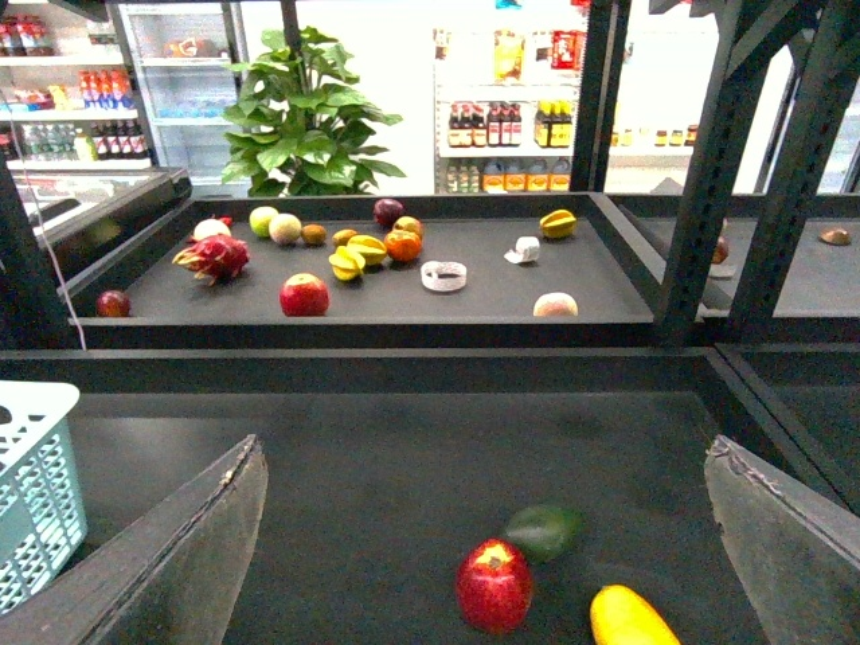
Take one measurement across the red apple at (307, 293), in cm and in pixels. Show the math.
True size ~ 9.2 cm
Edges: (279, 295), (328, 293)
Apparent size = sqrt((328 - 279)**2 + (295 - 293)**2) = 49 px
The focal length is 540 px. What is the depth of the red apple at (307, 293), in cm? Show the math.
Depth = focal length * true size / apparent size = 540 * 9.2 / 49 = 101.4 cm
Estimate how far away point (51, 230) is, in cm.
107.3
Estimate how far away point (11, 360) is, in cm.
83.1
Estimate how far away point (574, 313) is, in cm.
99.9
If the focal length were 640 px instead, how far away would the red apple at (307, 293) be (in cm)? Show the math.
Depth = focal length * true size / apparent size = 640 * 9.2 / 49 = 120.2 cm
